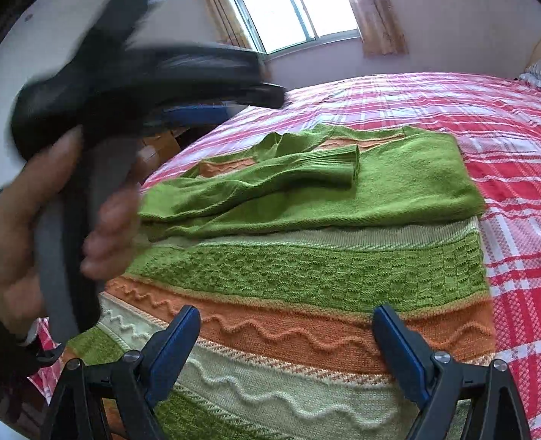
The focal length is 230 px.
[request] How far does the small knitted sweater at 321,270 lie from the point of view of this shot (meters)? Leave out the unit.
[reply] 0.136
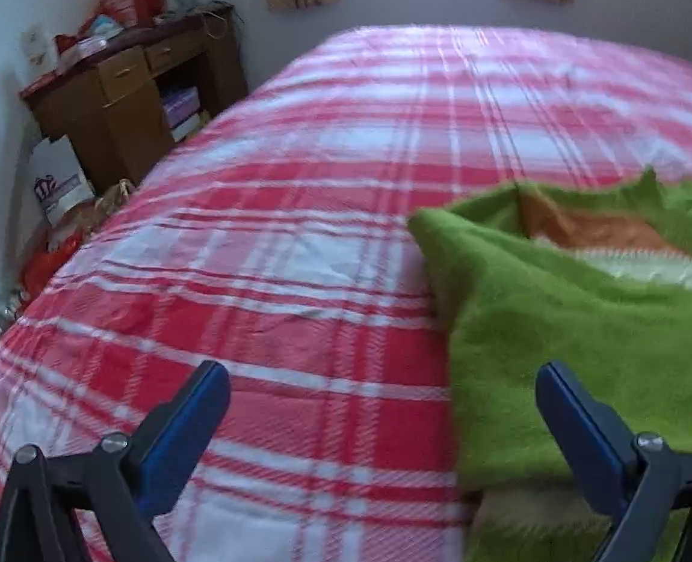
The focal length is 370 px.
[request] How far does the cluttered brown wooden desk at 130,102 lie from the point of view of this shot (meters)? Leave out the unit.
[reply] 1.165
